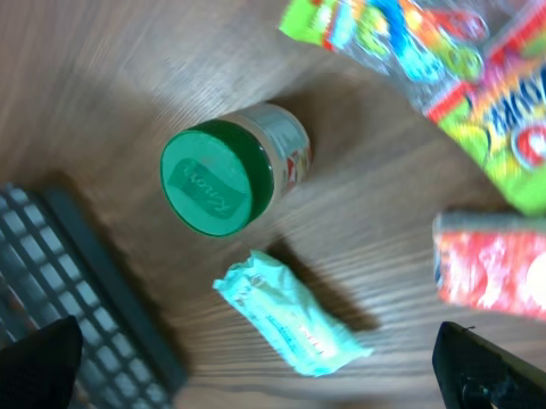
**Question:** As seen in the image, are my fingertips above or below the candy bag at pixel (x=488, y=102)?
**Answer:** Below

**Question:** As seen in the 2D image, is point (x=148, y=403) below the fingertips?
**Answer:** Yes

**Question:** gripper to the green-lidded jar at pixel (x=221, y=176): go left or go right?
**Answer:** Left

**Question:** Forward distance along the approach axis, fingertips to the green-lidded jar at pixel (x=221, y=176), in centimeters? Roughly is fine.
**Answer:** 12 cm

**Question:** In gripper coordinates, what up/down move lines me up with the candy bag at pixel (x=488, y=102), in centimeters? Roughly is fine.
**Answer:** 4 cm up

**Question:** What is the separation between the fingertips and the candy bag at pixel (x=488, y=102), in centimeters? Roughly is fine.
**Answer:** 17 cm

